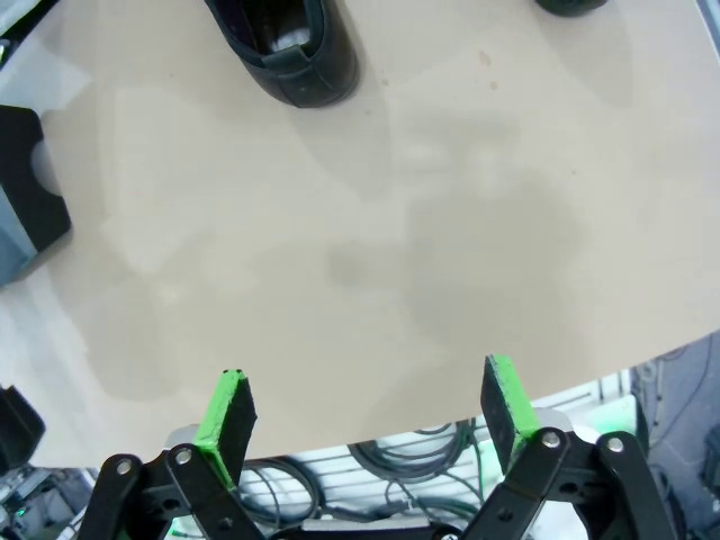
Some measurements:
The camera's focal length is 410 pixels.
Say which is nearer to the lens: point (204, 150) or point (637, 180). point (637, 180)
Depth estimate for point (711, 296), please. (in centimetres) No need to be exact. I'd estimate 27 cm.
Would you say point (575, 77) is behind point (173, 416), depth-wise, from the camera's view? No.
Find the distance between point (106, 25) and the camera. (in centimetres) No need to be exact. Its depth is about 30 cm.
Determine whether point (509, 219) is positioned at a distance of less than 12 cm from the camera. No.
